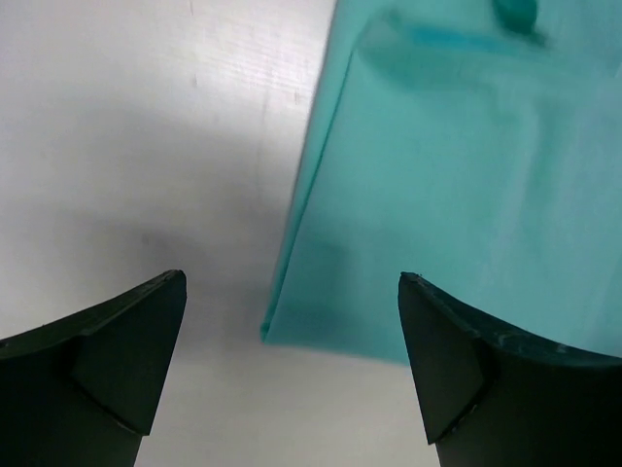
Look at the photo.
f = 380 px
**Question:** the depth at point (142,344)?
(A) 34 mm
(B) 62 mm
(C) 112 mm
(D) 202 mm
**Answer:** C

**Question:** Please tell me the depth of point (82,31) as seen from the camera.
(A) 83 mm
(B) 41 mm
(C) 169 mm
(D) 341 mm
**Answer:** C

**Question:** What's the distance from my viewpoint to point (303,394)?
(A) 70 mm
(B) 130 mm
(C) 243 mm
**Answer:** C

**Question:** Along the viewing direction, how far away is point (87,415)?
(A) 54 mm
(B) 85 mm
**Answer:** B

**Question:** what is distance of point (299,208) to the camera
(A) 142 mm
(B) 207 mm
**Answer:** B

**Question:** Camera-to-point (134,73) range?
(A) 39 mm
(B) 176 mm
(C) 83 mm
(D) 18 mm
**Answer:** B

